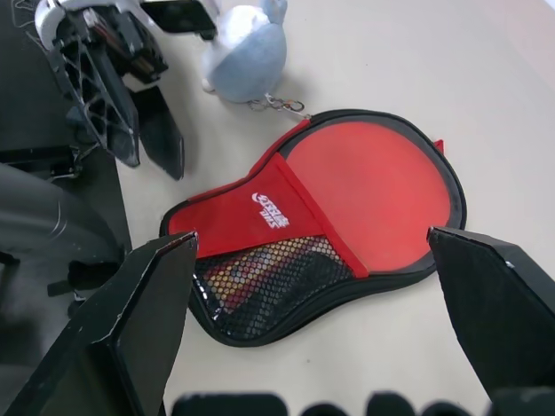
### I want to know how far the spot at pixel column 305, row 179 is from the camera. Measure in cm.
about 30.5 centimeters

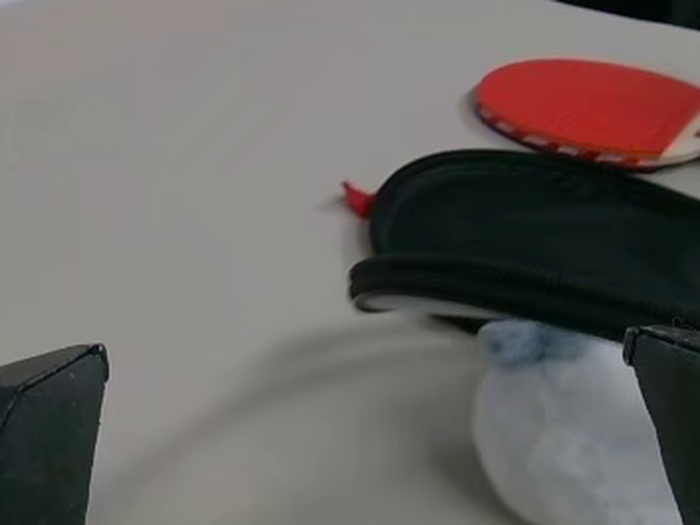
### I want to know how far the spot at pixel column 538, row 444 is from the camera. Measure in cm.
about 23.2 centimeters

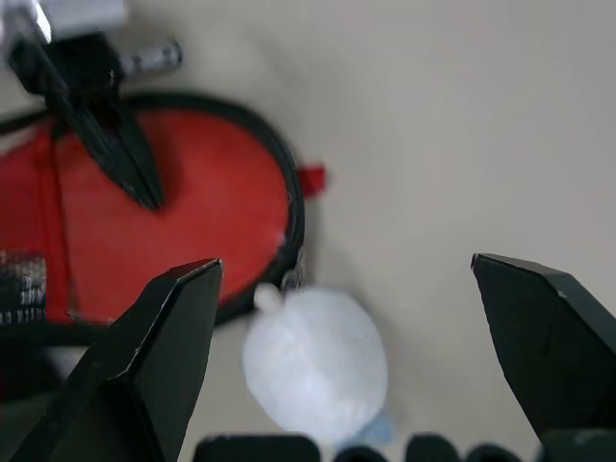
### I want to know how far the spot at pixel column 351, row 274 is from the camera. Measure in cm.
about 26.0 centimeters

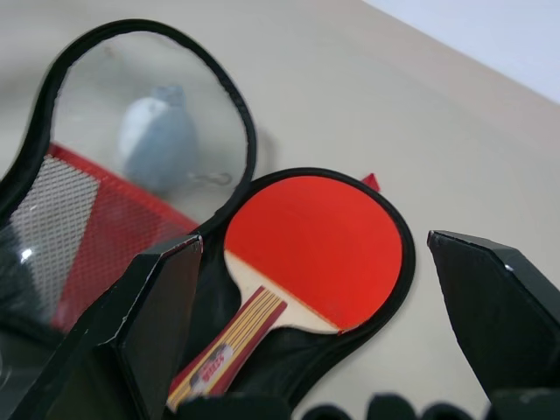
### I want to know how far the spot at pixel column 401, row 402 is from the camera. Measure in cm.
about 5.1 centimeters

